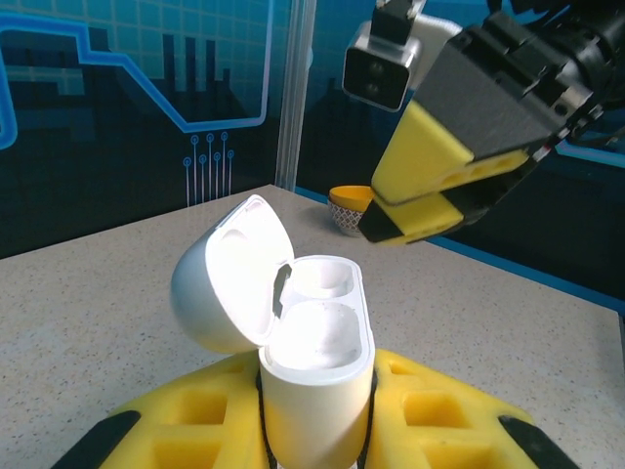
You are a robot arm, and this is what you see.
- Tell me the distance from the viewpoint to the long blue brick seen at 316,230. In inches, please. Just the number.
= Not in view
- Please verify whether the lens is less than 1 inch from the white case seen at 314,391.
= No
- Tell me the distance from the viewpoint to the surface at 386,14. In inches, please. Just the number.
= 8.3
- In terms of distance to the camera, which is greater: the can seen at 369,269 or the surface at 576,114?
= Not found
